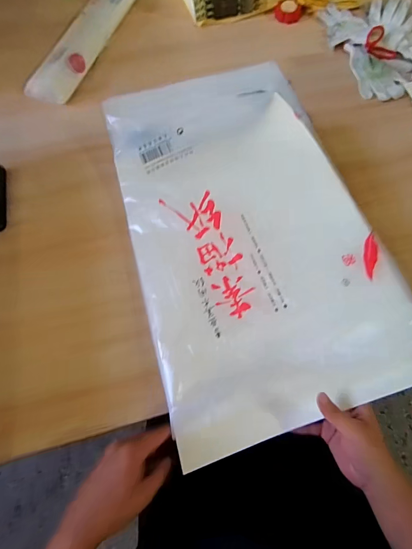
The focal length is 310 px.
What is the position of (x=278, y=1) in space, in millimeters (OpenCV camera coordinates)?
(188, -703, 734)

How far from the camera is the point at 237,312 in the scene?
46.3 cm

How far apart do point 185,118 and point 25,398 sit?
0.52 metres

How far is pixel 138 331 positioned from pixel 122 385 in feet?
0.26

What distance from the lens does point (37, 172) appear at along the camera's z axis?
24.90 inches

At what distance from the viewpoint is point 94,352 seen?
0.50 metres

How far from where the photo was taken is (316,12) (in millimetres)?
712

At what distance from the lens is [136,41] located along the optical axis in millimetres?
748

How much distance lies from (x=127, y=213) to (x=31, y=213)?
18.7 centimetres

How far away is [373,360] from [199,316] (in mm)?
252

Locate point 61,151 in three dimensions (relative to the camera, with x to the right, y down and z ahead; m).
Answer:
(-0.284, -0.251, 0.645)

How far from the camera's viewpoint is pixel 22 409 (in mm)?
480

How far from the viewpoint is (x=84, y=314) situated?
1.701 feet

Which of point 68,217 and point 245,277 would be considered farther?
point 68,217

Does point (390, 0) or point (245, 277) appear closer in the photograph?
point (245, 277)

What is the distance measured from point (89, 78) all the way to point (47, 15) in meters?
0.22

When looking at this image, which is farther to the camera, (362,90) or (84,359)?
(362,90)

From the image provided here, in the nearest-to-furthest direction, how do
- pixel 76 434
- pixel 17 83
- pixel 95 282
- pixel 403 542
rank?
pixel 403 542, pixel 76 434, pixel 95 282, pixel 17 83

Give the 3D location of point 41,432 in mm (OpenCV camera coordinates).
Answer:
(-223, 217, 469)

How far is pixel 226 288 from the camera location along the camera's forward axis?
1.573 ft

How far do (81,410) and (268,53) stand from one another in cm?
85.8

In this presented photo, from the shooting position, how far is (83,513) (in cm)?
35.9

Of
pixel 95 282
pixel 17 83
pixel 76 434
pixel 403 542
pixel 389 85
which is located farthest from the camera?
pixel 17 83
